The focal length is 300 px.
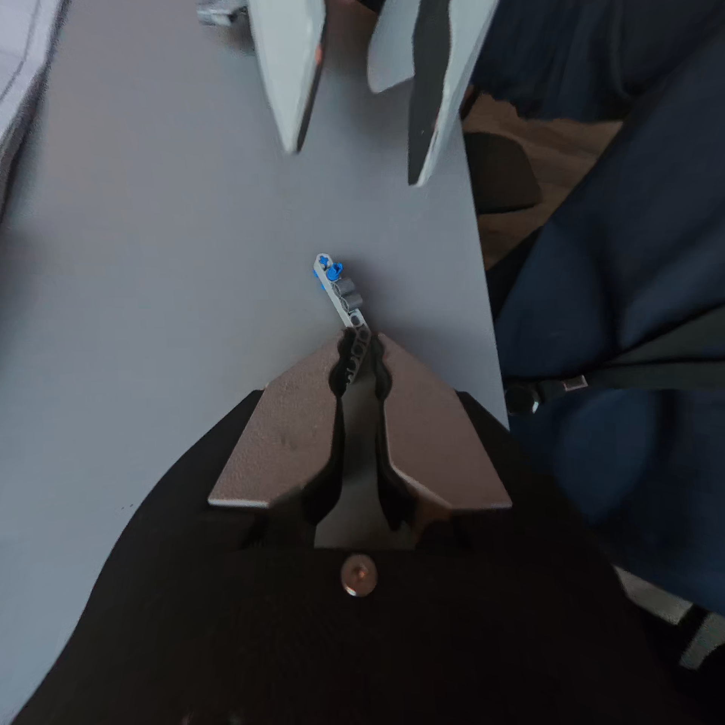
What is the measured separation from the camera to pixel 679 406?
18.3 cm

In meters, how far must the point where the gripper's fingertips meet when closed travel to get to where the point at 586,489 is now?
0.220

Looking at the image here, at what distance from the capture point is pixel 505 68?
0.250 m

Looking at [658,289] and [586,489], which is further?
[586,489]

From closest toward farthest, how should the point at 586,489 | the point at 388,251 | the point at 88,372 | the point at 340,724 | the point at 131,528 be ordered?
the point at 340,724 → the point at 131,528 → the point at 88,372 → the point at 388,251 → the point at 586,489

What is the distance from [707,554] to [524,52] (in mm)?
371

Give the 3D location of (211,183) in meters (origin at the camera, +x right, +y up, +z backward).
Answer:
(-0.077, 0.091, -0.154)

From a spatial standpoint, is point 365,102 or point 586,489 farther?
point 586,489

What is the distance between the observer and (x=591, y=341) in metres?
0.217

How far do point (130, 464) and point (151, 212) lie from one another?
0.112 m

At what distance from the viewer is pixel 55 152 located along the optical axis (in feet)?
0.443

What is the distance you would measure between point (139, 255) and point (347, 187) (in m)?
0.116

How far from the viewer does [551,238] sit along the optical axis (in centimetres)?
24.6

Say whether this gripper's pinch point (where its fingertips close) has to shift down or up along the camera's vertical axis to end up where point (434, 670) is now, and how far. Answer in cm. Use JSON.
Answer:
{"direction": "down", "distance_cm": 5.6}

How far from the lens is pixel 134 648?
42 millimetres

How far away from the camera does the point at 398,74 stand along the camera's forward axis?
0.385 ft

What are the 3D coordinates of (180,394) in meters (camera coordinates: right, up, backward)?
(-0.076, -0.013, -0.127)

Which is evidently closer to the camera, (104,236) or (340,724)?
(340,724)

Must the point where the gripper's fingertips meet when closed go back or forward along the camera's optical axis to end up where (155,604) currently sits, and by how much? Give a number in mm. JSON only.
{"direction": "back", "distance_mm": 106}

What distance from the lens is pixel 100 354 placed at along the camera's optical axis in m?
0.122

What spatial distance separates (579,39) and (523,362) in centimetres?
24.6

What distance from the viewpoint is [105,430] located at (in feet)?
0.380

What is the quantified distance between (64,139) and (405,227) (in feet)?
0.556

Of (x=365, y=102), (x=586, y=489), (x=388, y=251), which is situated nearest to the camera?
(x=388, y=251)

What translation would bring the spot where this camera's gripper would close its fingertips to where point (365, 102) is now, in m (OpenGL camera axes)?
(0.002, 0.158, -0.050)

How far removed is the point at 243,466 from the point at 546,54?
0.362 meters

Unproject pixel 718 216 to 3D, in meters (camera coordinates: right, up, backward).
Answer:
(0.191, 0.079, -0.163)
